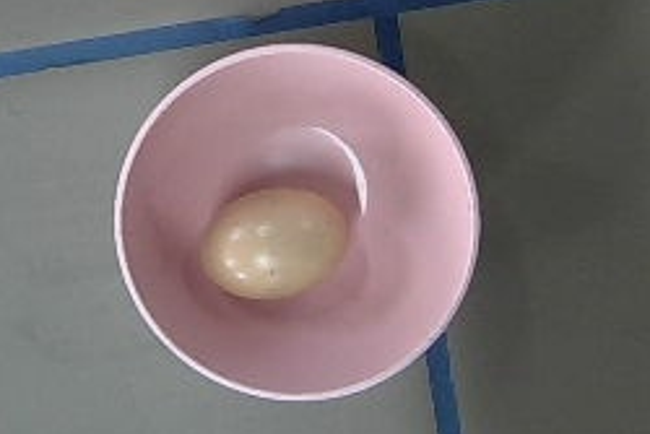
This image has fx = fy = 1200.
From this photo, how wide is the egg seen at (276, 242)? Roughly is fine. Tell me briefly. -> Side to side, the width of the egg seen at (276, 242) is about 2 inches.
Could you tell me whether the bowl seen at (396, 297) would fit into a gap 7 inches wide? -> yes
depth of the egg seen at (276, 242)
Roughly is fine. Tell me briefly. -> The egg seen at (276, 242) lies at roughly 18 inches from the camera.
